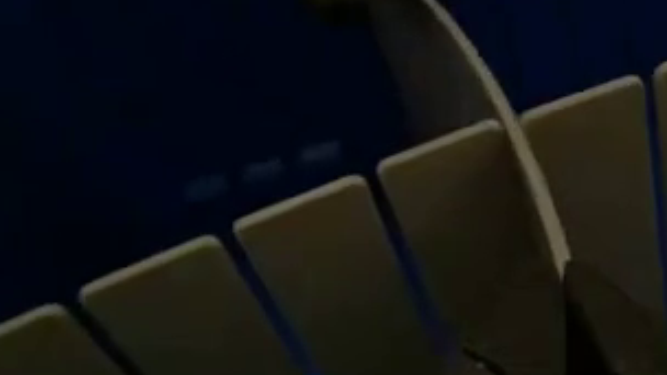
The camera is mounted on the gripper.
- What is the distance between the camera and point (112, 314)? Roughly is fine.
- about 14 cm
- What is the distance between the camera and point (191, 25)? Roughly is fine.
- about 26 cm
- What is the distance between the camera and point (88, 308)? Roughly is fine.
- about 14 cm
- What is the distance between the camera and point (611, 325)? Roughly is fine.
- about 8 cm
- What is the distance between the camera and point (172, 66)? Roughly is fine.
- about 27 cm
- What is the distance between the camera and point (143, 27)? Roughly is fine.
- about 27 cm
